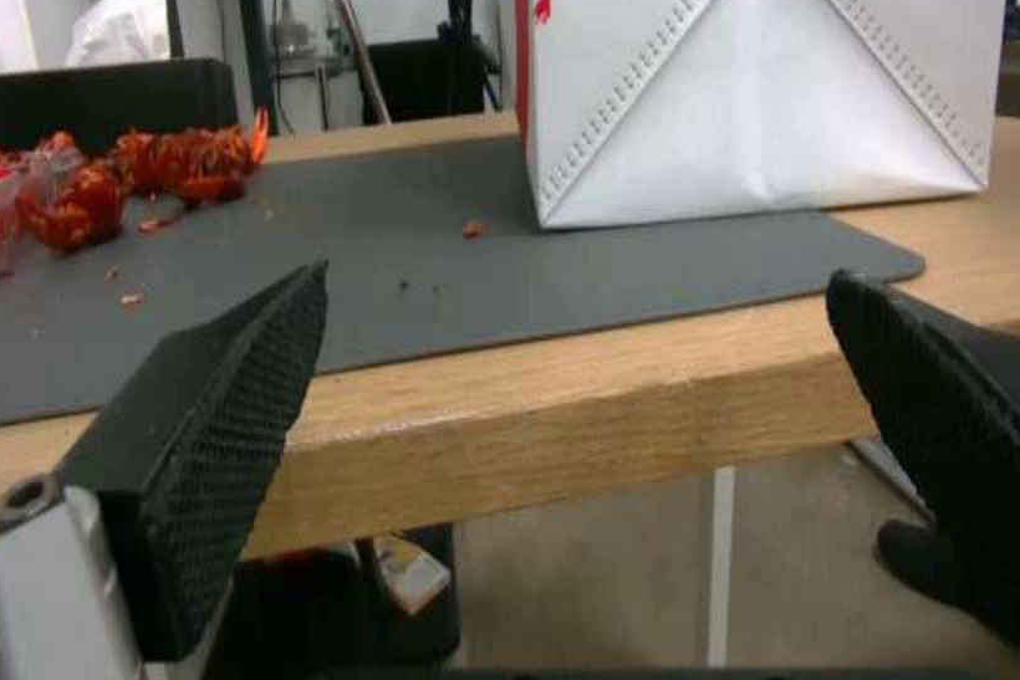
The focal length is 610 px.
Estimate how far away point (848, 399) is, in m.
0.16
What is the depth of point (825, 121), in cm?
26.0
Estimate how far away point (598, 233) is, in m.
0.26
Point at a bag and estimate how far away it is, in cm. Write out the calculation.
Pixel: (771, 30)
Edge pixels: (526, 18), (1003, 18)
Span in pixels = 1003 - 526 = 477 px
Real span ≈ 19.8 cm
Depth = focal length · real span / span in pixels = 610 · 19.8 / 477 = 25.3 cm
